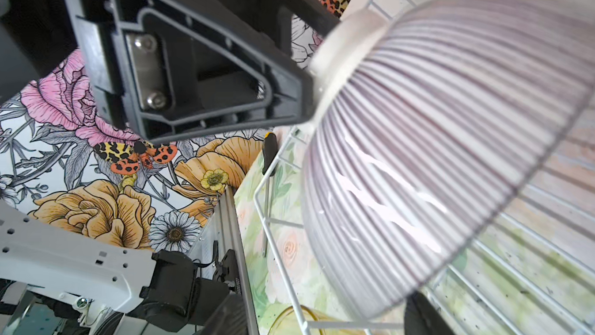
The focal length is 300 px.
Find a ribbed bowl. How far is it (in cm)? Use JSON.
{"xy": [454, 108], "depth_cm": 5.5}
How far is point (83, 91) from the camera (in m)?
0.58
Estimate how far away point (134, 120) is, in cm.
12.6
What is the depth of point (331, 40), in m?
0.09
